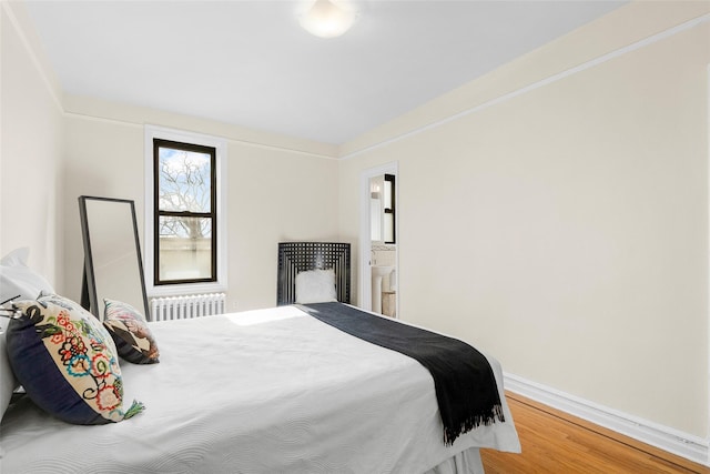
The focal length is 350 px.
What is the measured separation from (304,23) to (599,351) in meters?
2.89

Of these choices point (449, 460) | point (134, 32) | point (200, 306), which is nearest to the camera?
point (449, 460)

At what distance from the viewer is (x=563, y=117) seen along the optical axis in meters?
2.54

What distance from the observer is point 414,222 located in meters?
3.80

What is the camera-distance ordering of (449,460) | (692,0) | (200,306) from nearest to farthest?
(449,460) → (692,0) → (200,306)

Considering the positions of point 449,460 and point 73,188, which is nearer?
point 449,460

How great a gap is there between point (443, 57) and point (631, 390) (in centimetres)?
263

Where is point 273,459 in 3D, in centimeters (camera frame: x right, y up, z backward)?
(-28, -77, -122)

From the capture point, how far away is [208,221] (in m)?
4.20

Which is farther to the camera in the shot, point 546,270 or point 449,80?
point 449,80

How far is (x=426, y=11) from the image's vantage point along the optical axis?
220 centimetres

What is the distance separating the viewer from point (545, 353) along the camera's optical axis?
264 cm

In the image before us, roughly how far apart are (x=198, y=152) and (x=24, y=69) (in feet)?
6.53

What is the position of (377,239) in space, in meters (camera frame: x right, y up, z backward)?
(0.38, -0.04, -5.79)

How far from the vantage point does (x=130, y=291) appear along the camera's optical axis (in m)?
3.34

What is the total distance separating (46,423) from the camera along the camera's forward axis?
106 cm

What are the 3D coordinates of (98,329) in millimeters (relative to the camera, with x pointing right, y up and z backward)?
(-949, -340, -1292)

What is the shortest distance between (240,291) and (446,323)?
243cm

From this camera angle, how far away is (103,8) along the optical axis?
2166 mm

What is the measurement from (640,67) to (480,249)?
162 centimetres

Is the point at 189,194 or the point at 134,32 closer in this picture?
the point at 134,32

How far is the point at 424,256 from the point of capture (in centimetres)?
366

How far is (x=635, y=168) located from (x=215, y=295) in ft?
13.0
